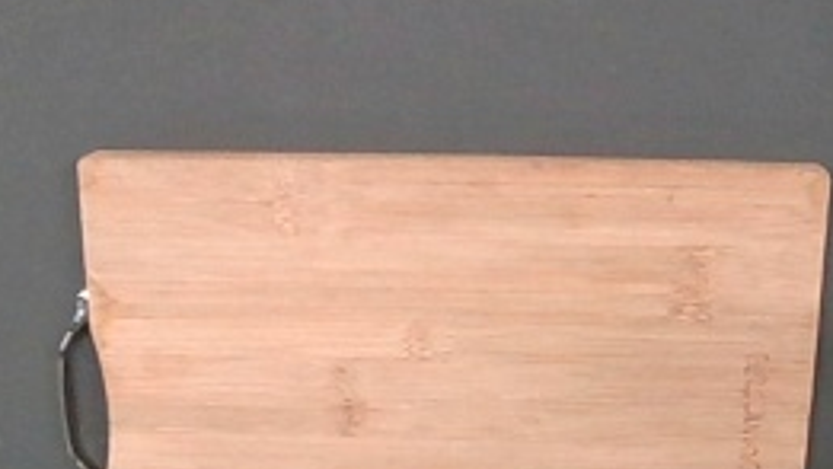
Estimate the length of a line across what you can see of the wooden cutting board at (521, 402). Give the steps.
Physical span ≈ 32.4 cm
Opposite edges: (105, 395), (807, 407)
Span in the image = √((807 − 105)² + (407 − 395)²) = 702 px
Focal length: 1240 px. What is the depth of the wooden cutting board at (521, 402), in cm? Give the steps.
Distance = focal length × physical span ÷ span in the image = 1240 × 32.4 ÷ 702 = 57.2 cm
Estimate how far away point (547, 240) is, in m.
0.548
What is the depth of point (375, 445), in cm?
57.7
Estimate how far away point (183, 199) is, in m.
0.547
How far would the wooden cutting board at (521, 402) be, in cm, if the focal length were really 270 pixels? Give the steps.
Distance = focal length × physical span ÷ span in the image = 270 × 32.4 ÷ 702 = 12.5 cm
